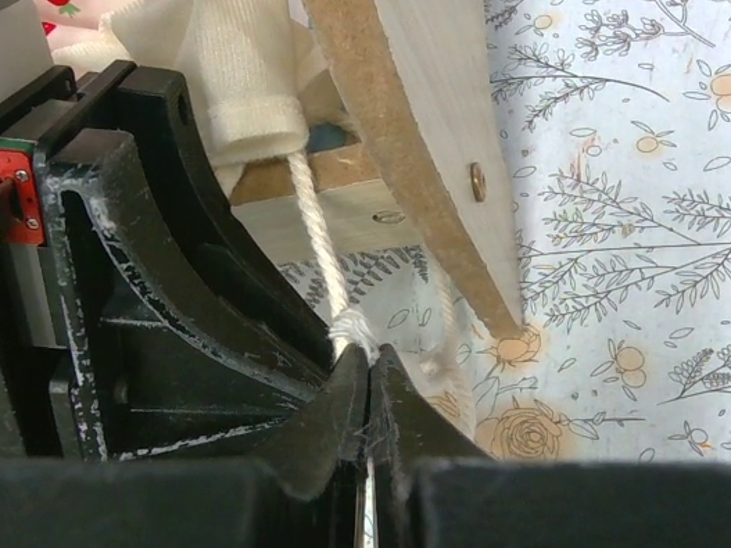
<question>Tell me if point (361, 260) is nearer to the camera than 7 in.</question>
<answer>no</answer>
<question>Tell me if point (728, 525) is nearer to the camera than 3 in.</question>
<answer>yes</answer>
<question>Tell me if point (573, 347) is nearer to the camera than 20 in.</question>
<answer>yes</answer>
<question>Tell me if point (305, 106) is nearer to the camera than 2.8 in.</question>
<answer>no</answer>
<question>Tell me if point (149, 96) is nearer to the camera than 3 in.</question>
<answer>no</answer>
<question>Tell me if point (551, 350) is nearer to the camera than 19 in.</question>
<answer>yes</answer>
